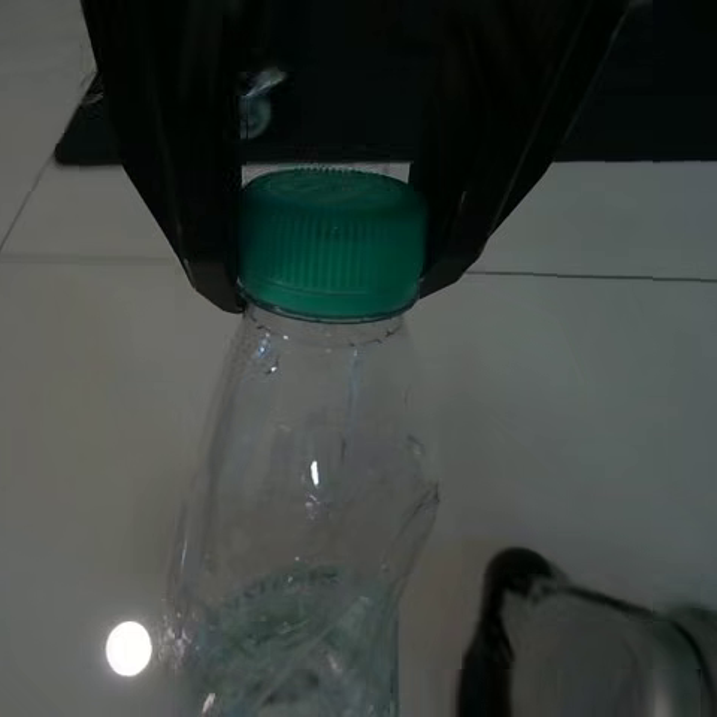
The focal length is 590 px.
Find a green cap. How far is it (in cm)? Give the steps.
Location: (332, 238)
Opposite edges: (241, 239), (423, 251)
Apparent size = √((423 - 241)² + (251 - 239)²) = 182 px
True size ≈ 2.7 cm
Depth = focal length × true size / apparent size = 590 × 2.7 / 182 = 8.8 cm
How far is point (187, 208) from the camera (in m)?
0.076
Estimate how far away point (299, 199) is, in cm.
8.5
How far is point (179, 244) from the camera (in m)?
0.082
